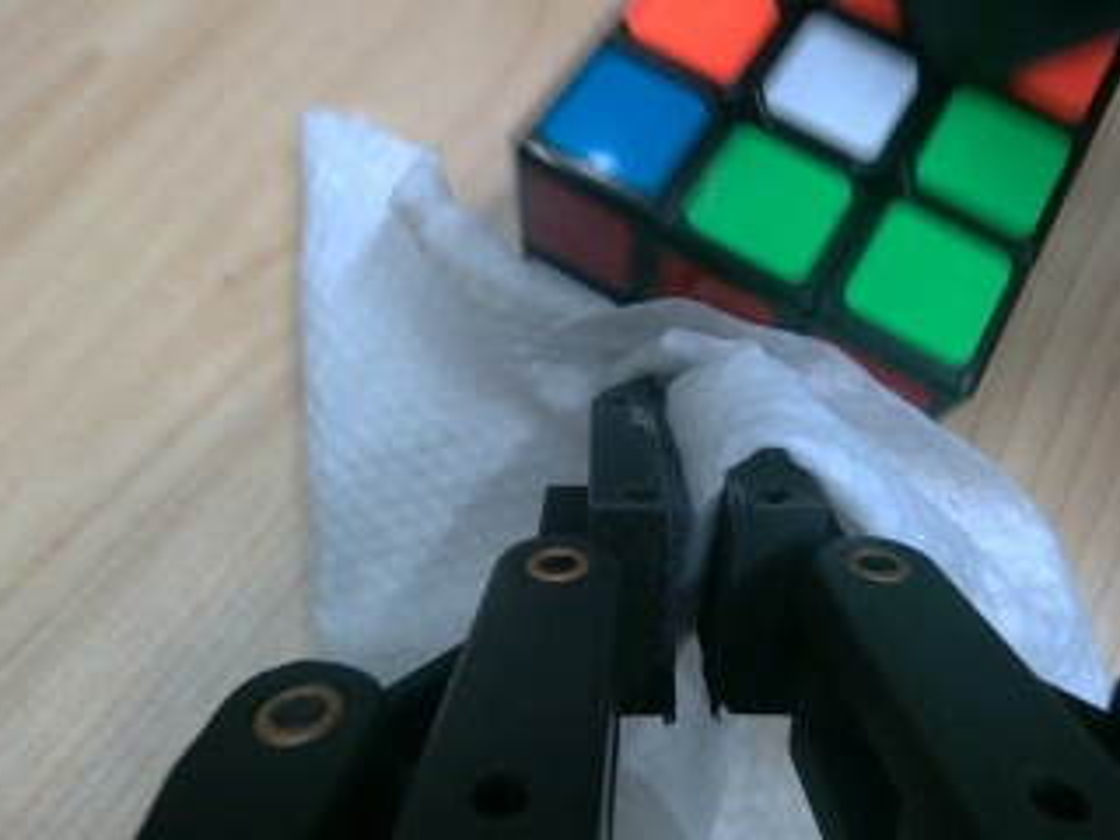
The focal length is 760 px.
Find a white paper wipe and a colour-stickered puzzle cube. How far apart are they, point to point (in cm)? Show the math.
White paper wipe: pixel (463, 351), depth ≈ 12.3 cm
Colour-stickered puzzle cube: pixel (778, 173), depth ≈ 8.6 cm
Gap in the image plane ≈ 4.6 cm
Depth gap = 12.3 − 8.6 = 3.7 cm
Total distance = √(gap in the image plane² + depth gap²) = √(4.6² + 3.7²) = 5.9 cm
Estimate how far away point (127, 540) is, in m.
0.123
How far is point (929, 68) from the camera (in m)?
0.089
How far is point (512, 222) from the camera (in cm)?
14.2
